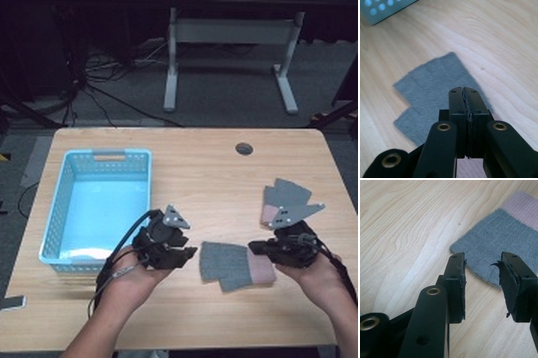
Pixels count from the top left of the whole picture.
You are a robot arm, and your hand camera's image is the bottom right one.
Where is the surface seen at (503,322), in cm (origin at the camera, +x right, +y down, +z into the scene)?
(6.5, 6.4, 18.4)

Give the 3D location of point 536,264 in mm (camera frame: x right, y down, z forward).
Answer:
(120, -6, 205)

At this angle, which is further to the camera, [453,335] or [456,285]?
[453,335]

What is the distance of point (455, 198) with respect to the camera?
0.257 meters

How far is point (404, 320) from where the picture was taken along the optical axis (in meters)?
0.075

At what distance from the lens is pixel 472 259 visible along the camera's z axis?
208 millimetres

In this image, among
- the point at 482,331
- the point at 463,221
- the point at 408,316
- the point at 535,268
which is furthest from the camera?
the point at 463,221

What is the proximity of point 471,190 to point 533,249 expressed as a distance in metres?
0.140

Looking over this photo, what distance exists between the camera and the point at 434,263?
21.6 centimetres

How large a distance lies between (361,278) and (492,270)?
16.3 cm

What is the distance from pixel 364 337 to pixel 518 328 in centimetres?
17.2

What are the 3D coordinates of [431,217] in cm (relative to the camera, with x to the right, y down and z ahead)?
(-2.5, -7.7, 24.4)

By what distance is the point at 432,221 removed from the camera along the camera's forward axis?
24.1 cm

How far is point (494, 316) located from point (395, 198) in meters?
0.227

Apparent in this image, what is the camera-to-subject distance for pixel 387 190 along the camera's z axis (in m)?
0.266

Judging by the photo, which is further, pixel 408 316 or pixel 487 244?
pixel 487 244

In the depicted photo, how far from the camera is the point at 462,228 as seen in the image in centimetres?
23.5

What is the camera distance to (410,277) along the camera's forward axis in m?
0.211

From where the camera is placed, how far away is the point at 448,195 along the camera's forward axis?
0.260m

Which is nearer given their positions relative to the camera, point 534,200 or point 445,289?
point 445,289

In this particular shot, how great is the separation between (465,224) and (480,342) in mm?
161

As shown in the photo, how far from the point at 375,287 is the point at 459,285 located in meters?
0.156

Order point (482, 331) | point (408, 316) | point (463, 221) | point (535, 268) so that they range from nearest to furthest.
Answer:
point (408, 316), point (482, 331), point (535, 268), point (463, 221)
